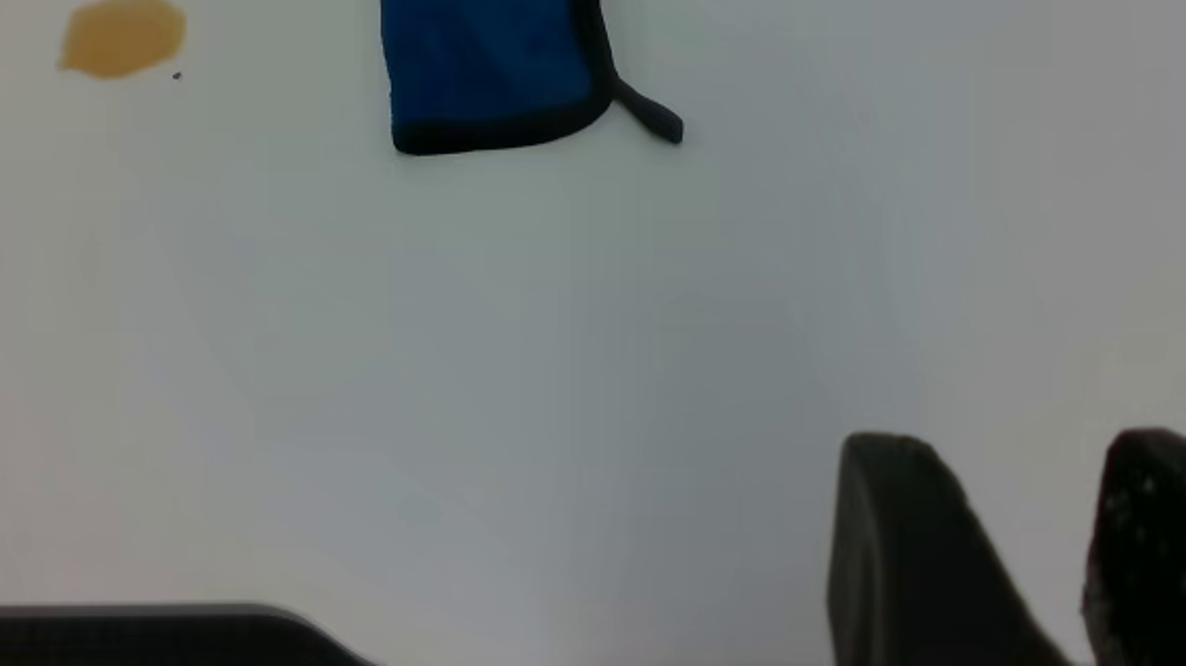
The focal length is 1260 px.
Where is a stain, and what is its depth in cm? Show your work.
Pixel: (123, 34)
Opposite edges: (64, 45), (183, 27)
Apparent size = √((183 - 64)² + (45 - 27)²) = 120 px
Physical size ≈ 5.7 cm
Depth = focal length · physical size / apparent size = 1260 · 5.7 / 120 = 59.9 cm
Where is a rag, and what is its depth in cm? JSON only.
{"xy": [481, 44], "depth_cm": 58.2}
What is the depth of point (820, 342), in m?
0.505
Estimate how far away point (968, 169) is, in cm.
54.3
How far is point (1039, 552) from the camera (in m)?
0.457
